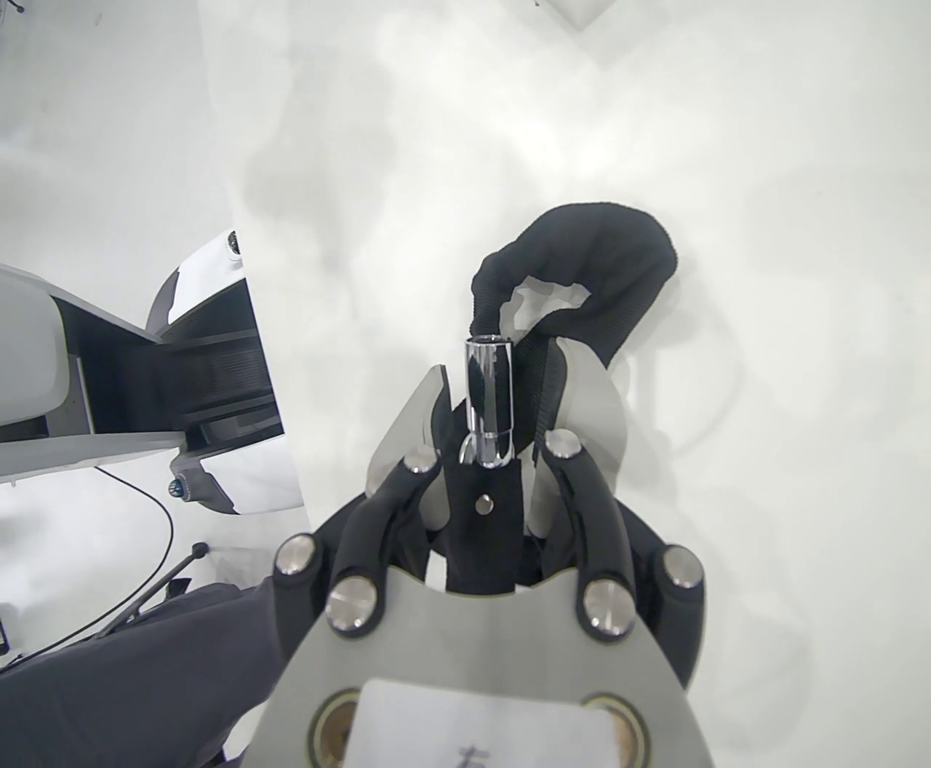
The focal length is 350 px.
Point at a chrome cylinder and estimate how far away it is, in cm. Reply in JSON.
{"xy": [489, 404], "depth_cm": 10.7}
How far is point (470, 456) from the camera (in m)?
0.109
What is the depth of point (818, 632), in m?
0.127
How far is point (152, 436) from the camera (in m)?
0.550
